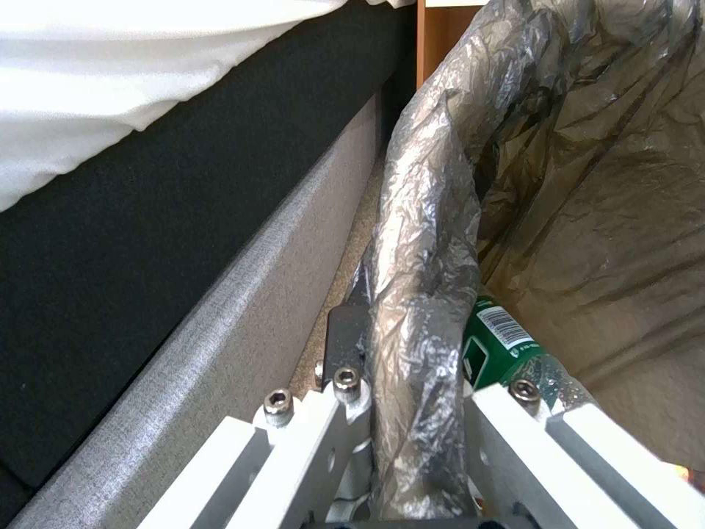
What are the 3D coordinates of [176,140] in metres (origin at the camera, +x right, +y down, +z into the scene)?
(-0.165, -0.091, 0.339)

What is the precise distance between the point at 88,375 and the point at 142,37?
22.5 centimetres

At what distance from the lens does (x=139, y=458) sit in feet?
1.24

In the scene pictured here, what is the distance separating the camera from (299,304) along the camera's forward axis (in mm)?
646

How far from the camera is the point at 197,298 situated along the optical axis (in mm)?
427

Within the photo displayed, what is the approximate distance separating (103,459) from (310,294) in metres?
0.38

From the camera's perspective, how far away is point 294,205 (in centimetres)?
58.1

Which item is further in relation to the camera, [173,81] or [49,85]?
[173,81]

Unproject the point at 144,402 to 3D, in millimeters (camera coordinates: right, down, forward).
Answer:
(-222, 109, 385)

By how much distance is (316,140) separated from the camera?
0.58 m

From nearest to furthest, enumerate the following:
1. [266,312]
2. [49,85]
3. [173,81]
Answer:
[49,85] → [173,81] → [266,312]

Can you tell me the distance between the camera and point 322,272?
0.71 meters

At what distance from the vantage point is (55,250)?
270 millimetres

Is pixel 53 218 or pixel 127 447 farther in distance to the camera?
pixel 127 447

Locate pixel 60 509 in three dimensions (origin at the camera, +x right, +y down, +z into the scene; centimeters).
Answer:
(-26.0, 16.3, 32.0)

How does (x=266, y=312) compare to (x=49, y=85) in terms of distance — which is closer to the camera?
(x=49, y=85)

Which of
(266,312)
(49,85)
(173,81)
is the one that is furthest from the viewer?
(266,312)

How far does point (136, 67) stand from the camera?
11.01 inches

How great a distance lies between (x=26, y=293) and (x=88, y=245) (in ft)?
0.16

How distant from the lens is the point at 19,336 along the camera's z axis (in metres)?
0.27

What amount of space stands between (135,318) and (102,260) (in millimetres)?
63

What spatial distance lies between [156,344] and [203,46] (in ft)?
0.78

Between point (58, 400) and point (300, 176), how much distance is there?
14.52 inches
